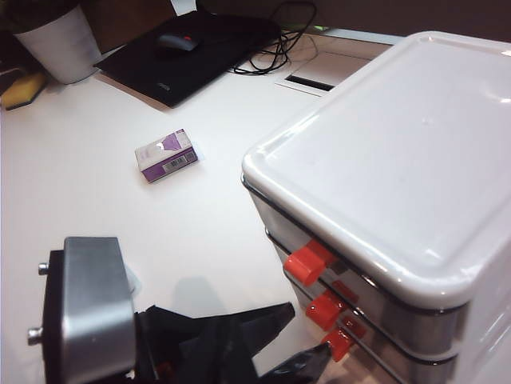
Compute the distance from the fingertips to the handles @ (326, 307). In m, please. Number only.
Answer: 0.134
